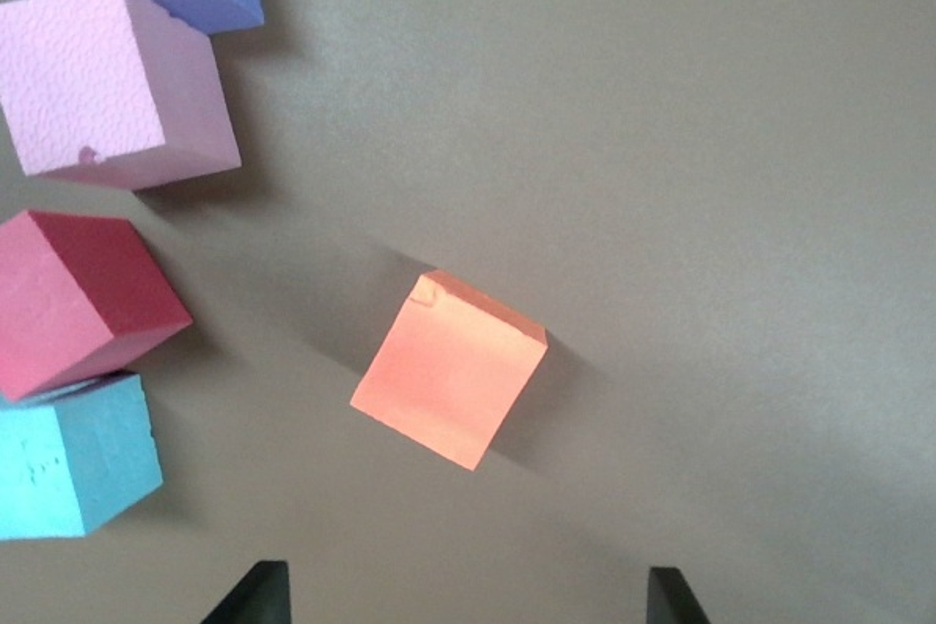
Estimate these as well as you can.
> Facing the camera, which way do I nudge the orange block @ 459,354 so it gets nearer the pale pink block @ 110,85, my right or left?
right
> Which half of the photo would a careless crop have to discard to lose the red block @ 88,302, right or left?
left
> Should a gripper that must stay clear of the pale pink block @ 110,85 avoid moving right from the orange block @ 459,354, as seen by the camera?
no
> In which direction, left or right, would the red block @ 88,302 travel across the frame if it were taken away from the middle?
left
